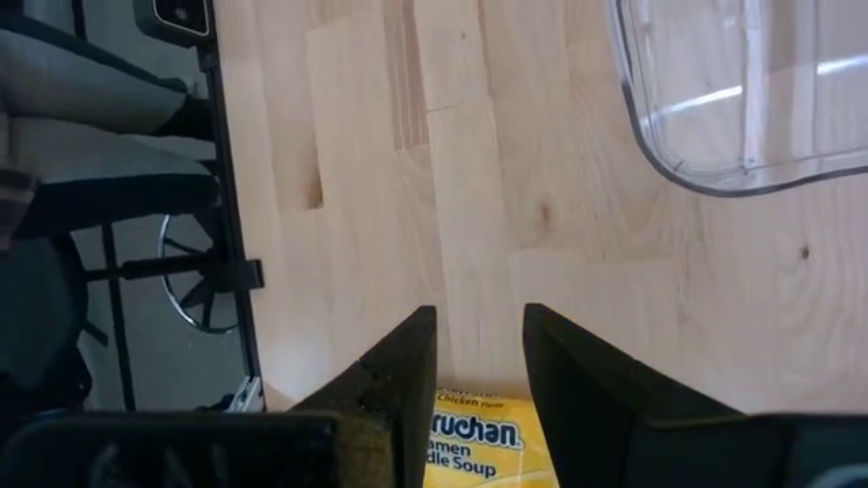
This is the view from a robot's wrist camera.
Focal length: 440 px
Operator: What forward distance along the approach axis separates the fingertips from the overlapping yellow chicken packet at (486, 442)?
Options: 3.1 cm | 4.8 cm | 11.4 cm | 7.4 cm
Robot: 11.4 cm
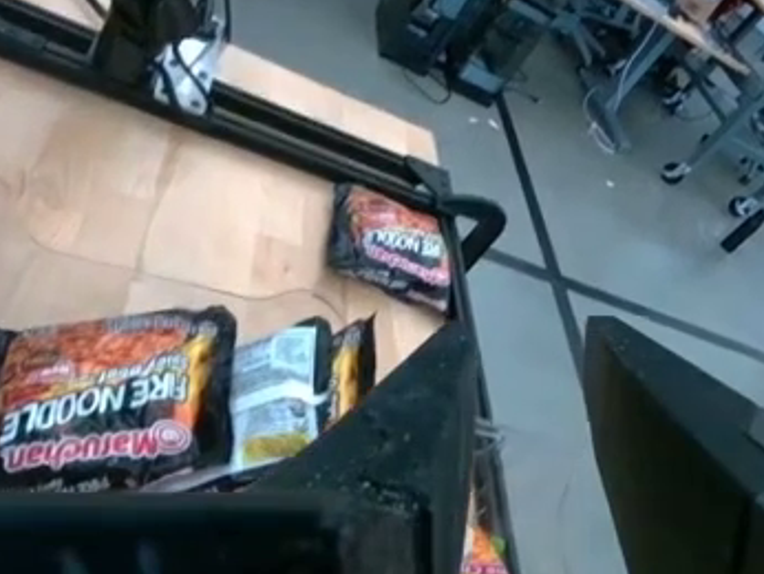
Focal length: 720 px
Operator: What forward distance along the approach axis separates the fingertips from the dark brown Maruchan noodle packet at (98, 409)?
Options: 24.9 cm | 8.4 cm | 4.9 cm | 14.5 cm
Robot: 24.9 cm
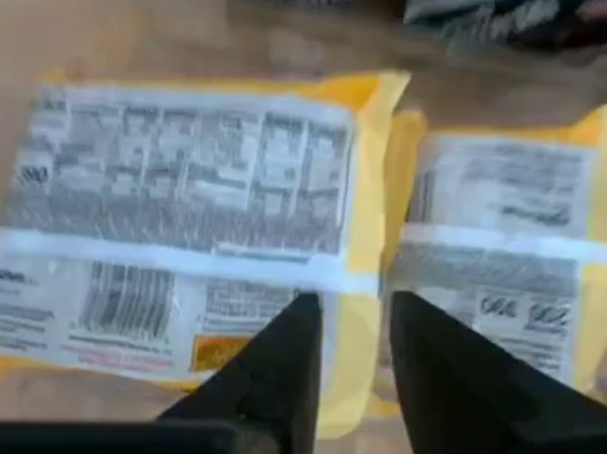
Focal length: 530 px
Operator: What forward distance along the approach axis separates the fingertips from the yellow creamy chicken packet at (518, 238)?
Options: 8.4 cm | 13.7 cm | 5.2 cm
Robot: 8.4 cm
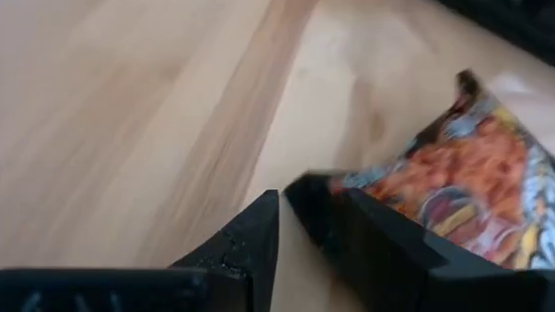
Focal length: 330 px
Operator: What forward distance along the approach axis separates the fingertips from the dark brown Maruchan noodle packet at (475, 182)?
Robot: 1.4 cm.
